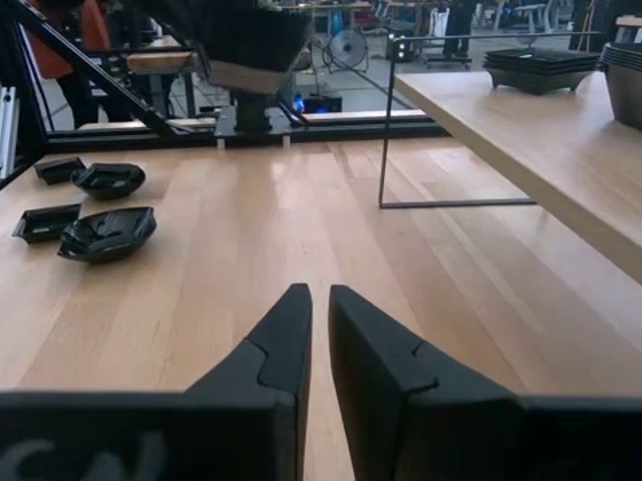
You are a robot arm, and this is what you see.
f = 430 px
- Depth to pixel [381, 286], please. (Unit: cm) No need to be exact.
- Estimated at 40 centimeters.
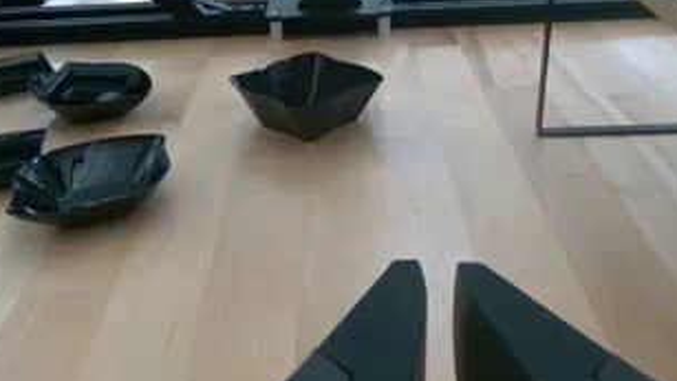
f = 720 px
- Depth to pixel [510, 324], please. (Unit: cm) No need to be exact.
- Estimated at 8 centimeters.
